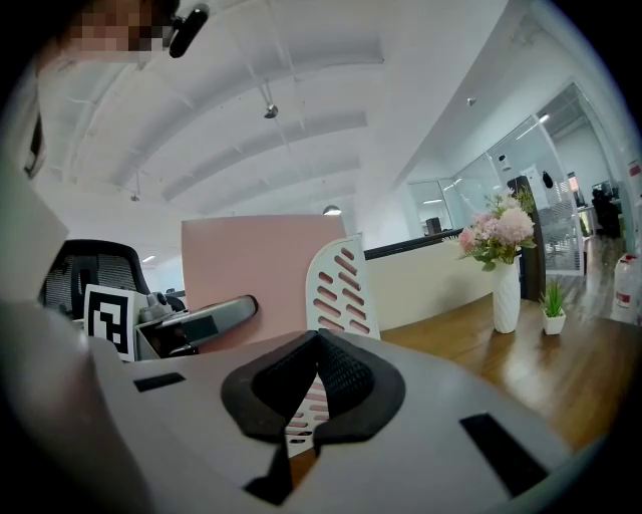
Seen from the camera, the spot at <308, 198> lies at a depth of 4.56 m.
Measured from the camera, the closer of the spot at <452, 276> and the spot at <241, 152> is the spot at <452, 276>.
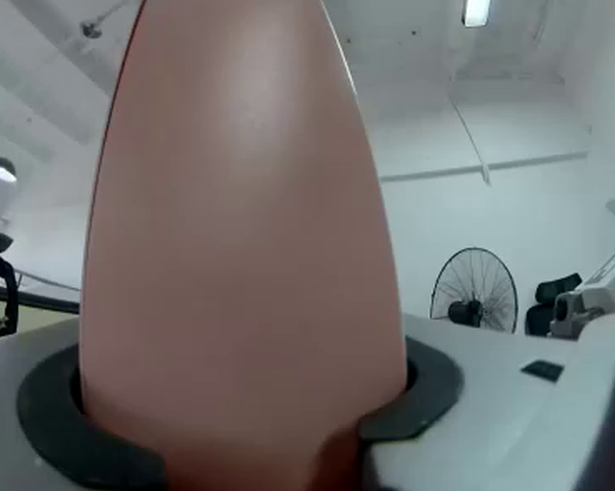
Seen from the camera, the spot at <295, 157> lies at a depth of 0.07 m.
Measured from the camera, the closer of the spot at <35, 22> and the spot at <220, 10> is the spot at <220, 10>.
